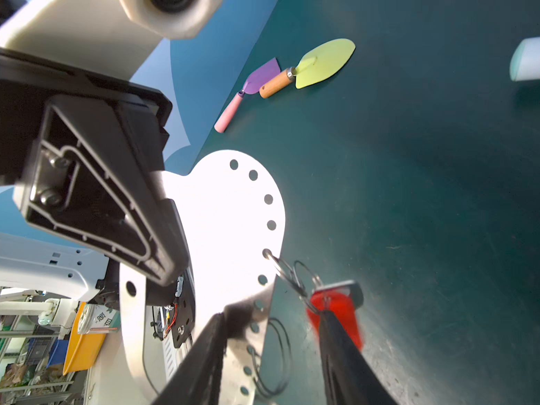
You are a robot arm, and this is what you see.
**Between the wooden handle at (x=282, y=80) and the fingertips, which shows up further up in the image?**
the wooden handle at (x=282, y=80)

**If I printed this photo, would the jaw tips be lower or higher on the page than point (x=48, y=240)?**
lower

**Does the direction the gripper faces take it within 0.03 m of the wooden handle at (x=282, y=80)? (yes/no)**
no

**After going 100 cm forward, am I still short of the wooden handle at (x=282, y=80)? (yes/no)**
no

